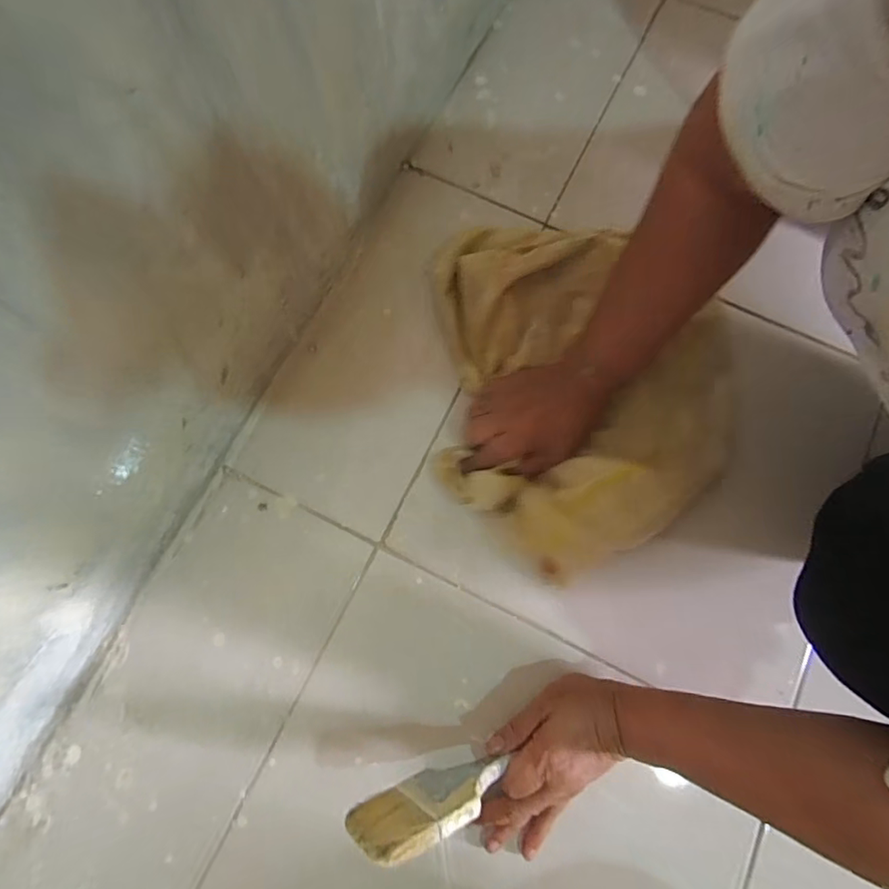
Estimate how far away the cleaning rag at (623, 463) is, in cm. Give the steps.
Endpoints: (565, 231), (565, 582)
True span ≈ 34.3 cm
Apparent span = 582 − 231 = 351 px
Focal length ≈ 510 px
Distance from the camera = focal length × true span / apparent span = 510 × 34.3 / 351 = 49.8 cm
